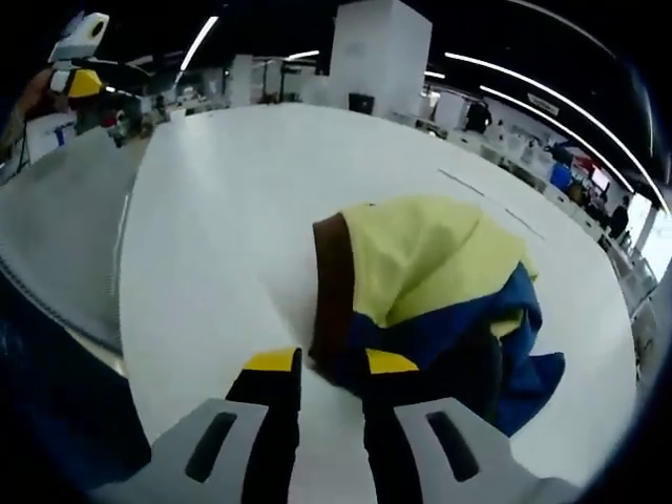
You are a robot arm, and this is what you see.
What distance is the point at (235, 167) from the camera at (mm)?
342 millimetres.

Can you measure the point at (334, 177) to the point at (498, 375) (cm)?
31.9 centimetres.

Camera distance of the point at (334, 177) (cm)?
32.9 centimetres.

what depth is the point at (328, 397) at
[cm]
10.7 centimetres.

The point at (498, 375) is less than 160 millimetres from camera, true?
Yes.

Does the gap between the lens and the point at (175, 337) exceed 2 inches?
Yes.

